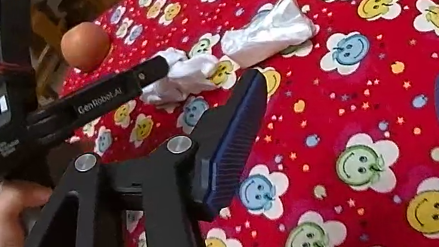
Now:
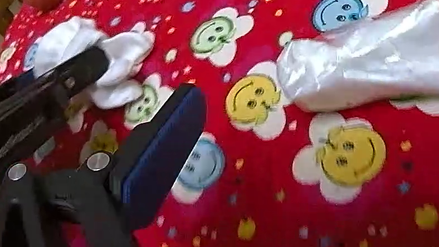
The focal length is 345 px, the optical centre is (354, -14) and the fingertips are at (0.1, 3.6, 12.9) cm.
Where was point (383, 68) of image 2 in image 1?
[266, 34]
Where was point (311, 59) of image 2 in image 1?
[234, 37]
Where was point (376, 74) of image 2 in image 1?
[263, 37]
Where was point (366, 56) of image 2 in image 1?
[257, 30]
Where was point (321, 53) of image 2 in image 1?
[238, 34]
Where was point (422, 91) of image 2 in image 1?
[291, 42]
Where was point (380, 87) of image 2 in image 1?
[268, 44]
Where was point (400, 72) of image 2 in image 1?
[275, 33]
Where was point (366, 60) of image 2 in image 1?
[257, 32]
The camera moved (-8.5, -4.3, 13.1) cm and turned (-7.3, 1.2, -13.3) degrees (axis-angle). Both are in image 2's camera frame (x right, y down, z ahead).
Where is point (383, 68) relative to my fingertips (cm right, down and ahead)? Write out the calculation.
Match in image 1: (266, 34)
Lens distortion: small
Corrected for the turn = (266, 34) rotated by (7.3, -1.2, 13.3) degrees = (255, -32)
Shift in x = 255 - 383 = -128 px
Pixels from centre = 255 - 354 = -99 px
Depth = (focal length * move right - pixels from centre * move ahead) / shift = (345 * (-8.5) - (-99) * 13.1) / (-128) = (-2932.5 - (-1296.9)) / (-128) = -1635.6 / (-128) = 12.8 cm
Right of the camera = (x - centre x) * depth / focal length = (383 - 354) * 12.8 / 345 = 1.1 cm
Down from the camera = (y - centre y) * depth / focal length = (68 - (-14)) * 12.8 / 345 = 3.0 cm
Offset = (right, down, depth) - fingertips = (1.1, 3.0, 12.8) - (0.1, 3.6, 12.9) = (1.0, -0.6, -0.1) cm
If I closed now, would that point be between the fingertips? yes
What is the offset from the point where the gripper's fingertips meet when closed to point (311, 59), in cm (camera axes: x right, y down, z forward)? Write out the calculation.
Match in image 1: (234, 37)
Lens distortion: small
Corrected for the turn = (234, 37) rotated by (7.3, -1.2, 13.3) degrees = (223, -36)
Shift in y = -36 - 59 = -95 px
Pixels from centre = -36 - (-14) = -22 px
Depth = (focal length * move down - pixels from centre * move ahead) / shift = (345 * (-4.3) - (-22) * 13.1) / (-95) = (-1483.5 - (-288.2)) / (-95) = -1195.3 / (-95) = 12.6 cm
Right of the camera = (x - centre x) * depth / focal length = (311 - 354) * 12.6 / 345 = -1.6 cm
Down from the camera = (y - centre y) * depth / focal length = (59 - (-14)) * 12.6 / 345 = 2.7 cm
Offset = (right, down, depth) - fingertips = (-1.6, 2.7, 12.6) - (0.1, 3.6, 12.9) = (-1.7, -0.9, -0.3) cm
If I closed now, would that point be between the fingertips? maybe
